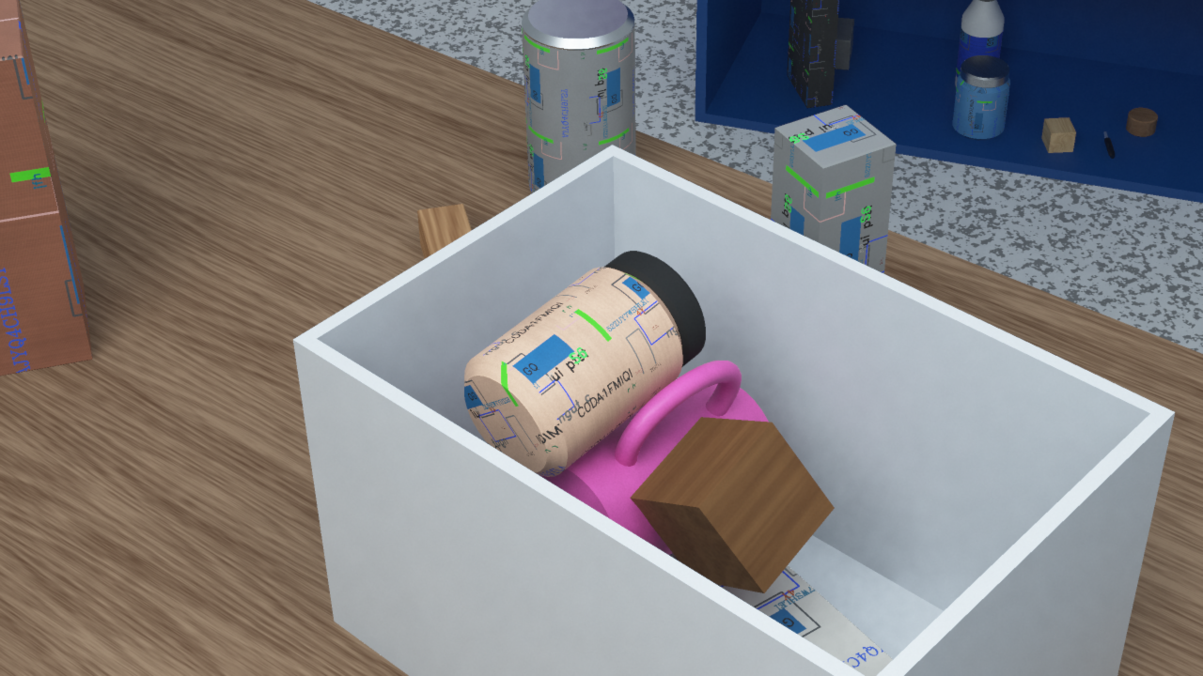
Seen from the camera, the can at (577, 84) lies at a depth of 112.1 centimetres.
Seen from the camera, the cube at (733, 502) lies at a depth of 79.2 centimetres.
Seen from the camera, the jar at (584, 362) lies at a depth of 79.5 centimetres.
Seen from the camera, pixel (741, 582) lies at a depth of 80.9 centimetres.
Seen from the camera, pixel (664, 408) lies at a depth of 82.3 centimetres.
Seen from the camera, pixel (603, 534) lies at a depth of 72.2 centimetres.
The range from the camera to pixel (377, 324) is 84.3 centimetres.
